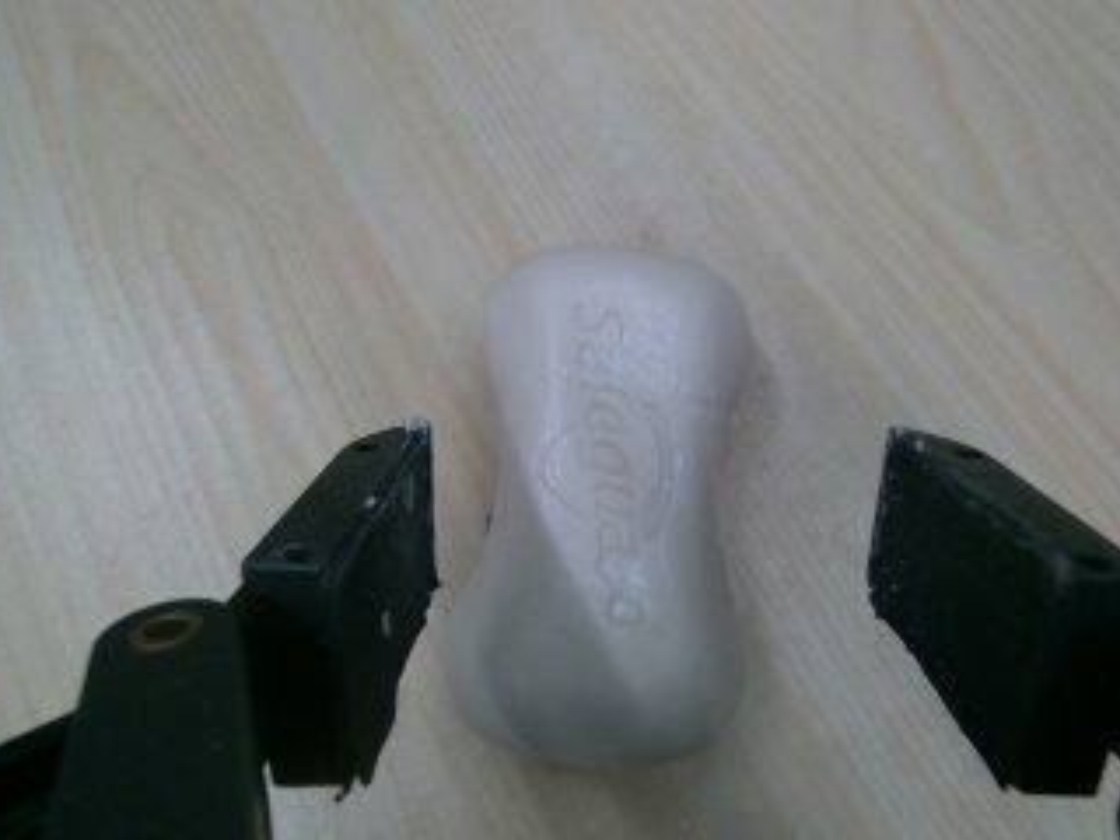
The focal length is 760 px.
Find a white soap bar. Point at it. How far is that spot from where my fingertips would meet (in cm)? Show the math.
Where the fingertips would meet: at (640, 464), depth ≈ 11.2 cm
White soap bar: at (593, 663), depth ≈ 12.3 cm
Ahead = object depth - fingertip depth = 12.3 - 11.2 = 1.1 cm
Right of the fingertips ≈ -0.7 cm
Down from the fingertips ≈ 3.3 cm
Total distance = √(ahead² + right² + down²) = √(1.1² + (-0.7)² + 3.3²) = 3.5 cm
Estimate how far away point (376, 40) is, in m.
0.184
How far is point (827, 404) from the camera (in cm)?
16.9
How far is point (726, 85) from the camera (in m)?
0.188
